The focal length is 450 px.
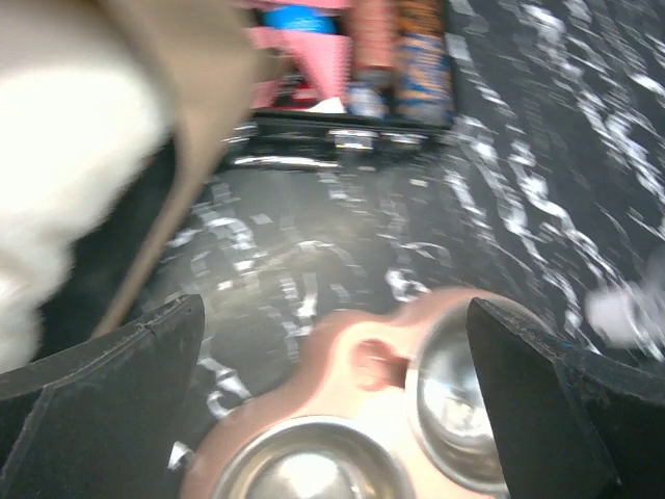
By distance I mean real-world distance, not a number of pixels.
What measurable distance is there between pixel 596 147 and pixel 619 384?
464mm

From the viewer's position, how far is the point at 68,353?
0.311 feet

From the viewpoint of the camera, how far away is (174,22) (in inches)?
9.14

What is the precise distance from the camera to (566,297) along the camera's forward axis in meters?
0.410

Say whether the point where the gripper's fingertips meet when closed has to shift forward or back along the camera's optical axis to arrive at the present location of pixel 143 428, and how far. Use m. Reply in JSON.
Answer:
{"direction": "back", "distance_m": 0.043}

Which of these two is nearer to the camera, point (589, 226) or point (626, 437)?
point (626, 437)

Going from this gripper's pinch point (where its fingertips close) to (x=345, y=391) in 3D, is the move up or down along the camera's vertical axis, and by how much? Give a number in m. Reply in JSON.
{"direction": "down", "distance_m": 0.073}

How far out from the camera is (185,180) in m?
0.267

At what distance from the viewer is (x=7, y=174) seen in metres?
0.215

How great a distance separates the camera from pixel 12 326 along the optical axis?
234mm

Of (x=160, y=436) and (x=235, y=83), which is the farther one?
(x=235, y=83)

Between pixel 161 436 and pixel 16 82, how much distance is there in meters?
0.194

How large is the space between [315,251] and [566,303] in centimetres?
23.9

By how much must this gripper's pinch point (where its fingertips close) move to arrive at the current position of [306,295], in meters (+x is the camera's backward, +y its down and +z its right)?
(-0.203, 0.017, -0.021)

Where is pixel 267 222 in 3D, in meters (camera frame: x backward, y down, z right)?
(-0.359, -0.021, -0.051)

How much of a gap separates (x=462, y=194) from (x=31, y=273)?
33.1 centimetres

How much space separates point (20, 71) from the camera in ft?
0.712

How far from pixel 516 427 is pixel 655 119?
20.88 inches

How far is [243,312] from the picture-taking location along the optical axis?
33.8 cm

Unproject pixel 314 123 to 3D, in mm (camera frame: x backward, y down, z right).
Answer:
(-345, -96, -14)

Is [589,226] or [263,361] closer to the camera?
[263,361]

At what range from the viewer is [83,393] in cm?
8.2

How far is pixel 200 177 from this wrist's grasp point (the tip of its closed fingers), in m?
0.173

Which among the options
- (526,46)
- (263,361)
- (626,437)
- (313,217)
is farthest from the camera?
(526,46)

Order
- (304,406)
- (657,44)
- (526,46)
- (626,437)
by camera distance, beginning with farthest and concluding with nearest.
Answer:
(657,44), (526,46), (304,406), (626,437)

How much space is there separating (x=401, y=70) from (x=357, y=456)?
30.4 centimetres

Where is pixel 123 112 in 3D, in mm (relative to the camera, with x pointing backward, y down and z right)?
(-244, -74, -113)
